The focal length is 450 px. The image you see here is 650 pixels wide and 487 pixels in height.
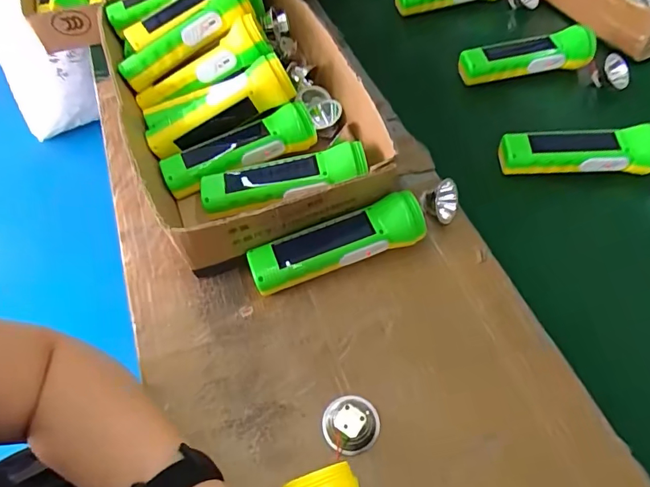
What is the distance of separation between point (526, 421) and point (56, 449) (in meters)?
0.344

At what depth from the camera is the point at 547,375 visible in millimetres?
375

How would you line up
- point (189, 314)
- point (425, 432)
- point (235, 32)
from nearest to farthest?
1. point (425, 432)
2. point (189, 314)
3. point (235, 32)

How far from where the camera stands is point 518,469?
13.20 inches

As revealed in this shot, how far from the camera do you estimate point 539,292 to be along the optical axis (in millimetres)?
919

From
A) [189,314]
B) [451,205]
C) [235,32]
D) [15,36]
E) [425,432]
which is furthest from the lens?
[15,36]

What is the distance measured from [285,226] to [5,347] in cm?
22.5

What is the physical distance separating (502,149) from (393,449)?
333 mm

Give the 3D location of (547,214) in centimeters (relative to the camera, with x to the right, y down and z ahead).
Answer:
(42.1, -5.5, 84.4)

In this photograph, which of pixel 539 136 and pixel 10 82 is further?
pixel 10 82

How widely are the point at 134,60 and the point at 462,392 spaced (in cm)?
47.7

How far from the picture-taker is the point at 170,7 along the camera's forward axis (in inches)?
21.78

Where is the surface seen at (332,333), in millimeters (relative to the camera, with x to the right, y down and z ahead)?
(7, 79, 399)

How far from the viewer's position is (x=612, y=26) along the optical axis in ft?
1.939

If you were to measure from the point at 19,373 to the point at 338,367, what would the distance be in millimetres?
235

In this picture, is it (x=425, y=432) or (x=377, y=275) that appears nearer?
(x=425, y=432)

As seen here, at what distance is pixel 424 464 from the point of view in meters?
0.342

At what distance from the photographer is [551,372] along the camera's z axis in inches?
14.79

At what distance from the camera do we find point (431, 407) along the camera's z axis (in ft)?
1.191

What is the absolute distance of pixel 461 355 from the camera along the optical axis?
1.266 feet

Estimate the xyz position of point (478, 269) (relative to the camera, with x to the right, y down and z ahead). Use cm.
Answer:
(14.6, 2.5, 42.8)

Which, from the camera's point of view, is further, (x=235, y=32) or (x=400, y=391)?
(x=235, y=32)

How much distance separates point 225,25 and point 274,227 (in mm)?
263
